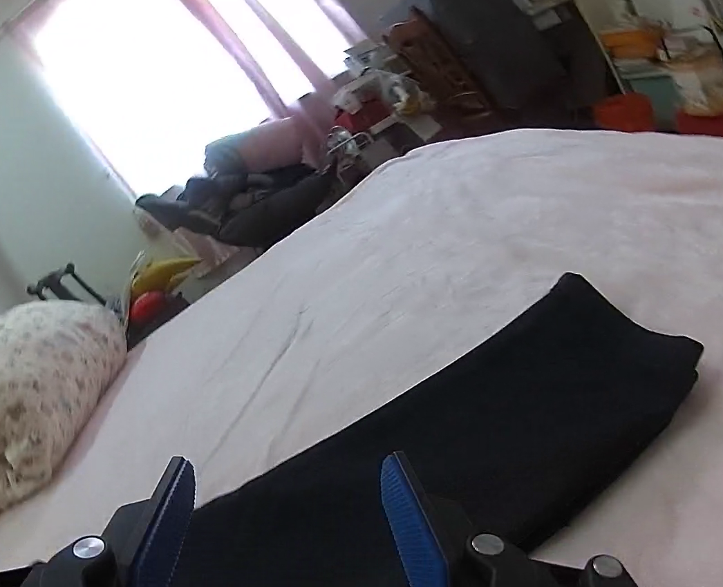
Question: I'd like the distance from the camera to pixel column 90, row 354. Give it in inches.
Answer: ~36.0 in

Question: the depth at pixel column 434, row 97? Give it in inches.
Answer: ~73.6 in

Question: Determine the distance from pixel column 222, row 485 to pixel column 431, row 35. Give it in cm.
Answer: ~169.3 cm

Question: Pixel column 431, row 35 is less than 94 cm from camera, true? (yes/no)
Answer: No

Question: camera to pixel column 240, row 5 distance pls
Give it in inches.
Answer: ~78.7 in

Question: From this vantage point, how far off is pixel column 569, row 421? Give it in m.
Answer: ~0.188 m

